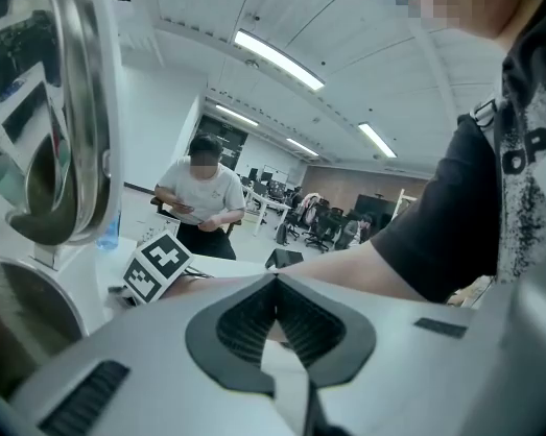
Pixel (331, 188) is how far from the camera? A rough figure will do. Reply in plain English.
Maybe 5.0m.
camera to pixel (313, 206) distance pls
A rough figure will do. Reply in plain English.
Approximately 3.9m.
Determine whether pixel (403, 134) or pixel (150, 186) is closer to the camera. Reply in plain English.
Pixel (403, 134) is closest.
Which is nearest the camera out of pixel (169, 151) and pixel (216, 95)? Reply in plain English.
Pixel (169, 151), by the look of it.
So how far is pixel (150, 186) from pixel (380, 74)? A rough figure will do. Reply in plain English.
Roughly 4.5m.
